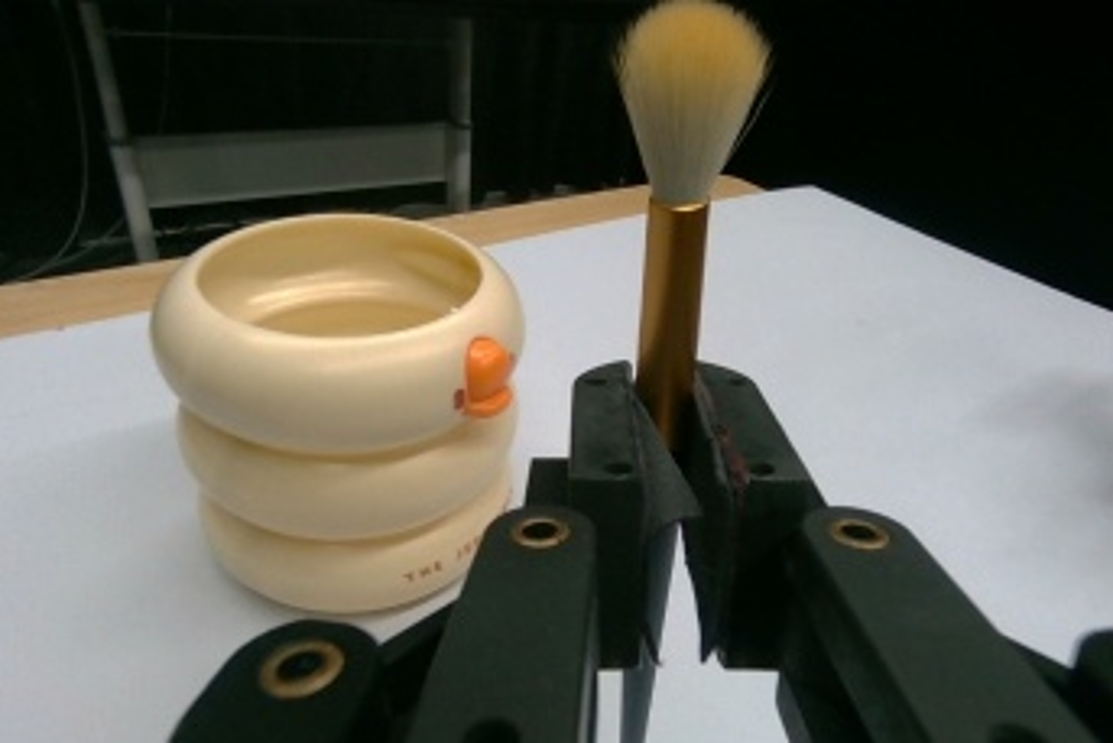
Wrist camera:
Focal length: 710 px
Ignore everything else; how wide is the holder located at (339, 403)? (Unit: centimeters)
9.6 centimeters.
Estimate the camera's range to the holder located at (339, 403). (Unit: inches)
6.8 inches.
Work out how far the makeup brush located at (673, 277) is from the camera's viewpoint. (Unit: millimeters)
92 millimeters.
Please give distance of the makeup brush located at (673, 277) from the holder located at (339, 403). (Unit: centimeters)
11.1 centimeters.
